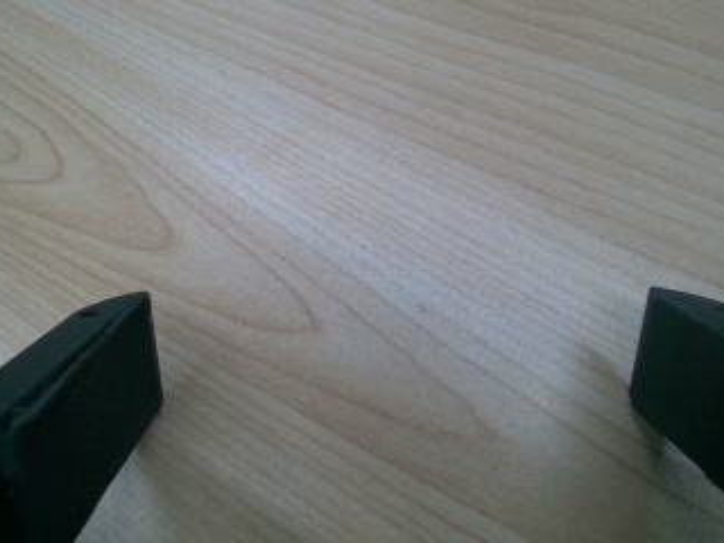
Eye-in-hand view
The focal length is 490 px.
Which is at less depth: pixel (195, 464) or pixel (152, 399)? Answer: pixel (152, 399)
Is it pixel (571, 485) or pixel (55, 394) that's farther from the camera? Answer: pixel (571, 485)
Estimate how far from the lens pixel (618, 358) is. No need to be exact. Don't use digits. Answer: one hundred twenty-seven millimetres
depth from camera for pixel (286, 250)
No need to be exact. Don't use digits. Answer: one hundred thirty-eight millimetres
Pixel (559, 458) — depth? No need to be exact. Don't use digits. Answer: one hundred nineteen millimetres
